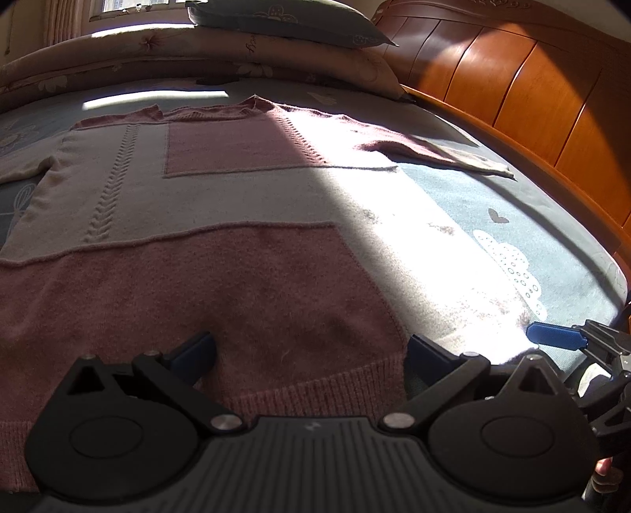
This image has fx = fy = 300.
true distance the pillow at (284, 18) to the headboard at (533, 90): 0.794 metres.
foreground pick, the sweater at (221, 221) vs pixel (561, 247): The sweater at (221, 221).
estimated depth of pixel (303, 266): 0.199 metres.
